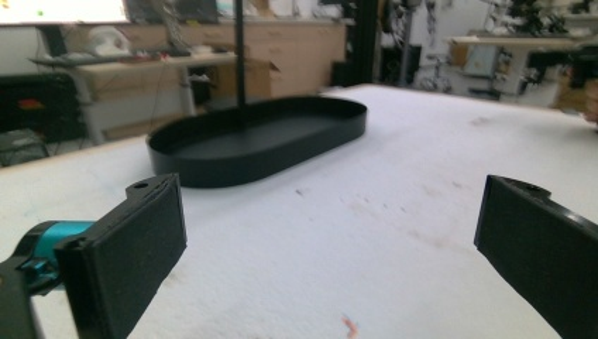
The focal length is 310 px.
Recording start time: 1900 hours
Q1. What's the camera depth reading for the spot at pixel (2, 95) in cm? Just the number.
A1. 183.3

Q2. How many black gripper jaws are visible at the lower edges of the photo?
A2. Two jaws

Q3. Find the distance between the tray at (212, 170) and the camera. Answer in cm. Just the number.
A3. 27.2

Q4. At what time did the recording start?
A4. The recording started at 1900 hours.

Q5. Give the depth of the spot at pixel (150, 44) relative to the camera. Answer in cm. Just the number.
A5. 175.4

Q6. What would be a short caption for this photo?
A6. Robot gripper facing a workshop table

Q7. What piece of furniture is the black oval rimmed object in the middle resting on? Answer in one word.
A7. Table

